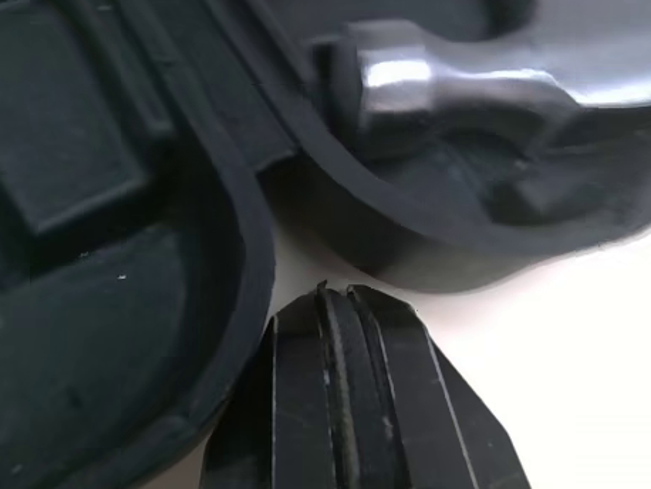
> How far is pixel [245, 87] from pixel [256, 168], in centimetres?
1.5 cm
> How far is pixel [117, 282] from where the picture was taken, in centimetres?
9.4 cm
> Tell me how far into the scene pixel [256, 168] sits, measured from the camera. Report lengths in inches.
3.3 in
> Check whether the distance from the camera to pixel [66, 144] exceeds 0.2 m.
No
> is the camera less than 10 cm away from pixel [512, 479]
Yes
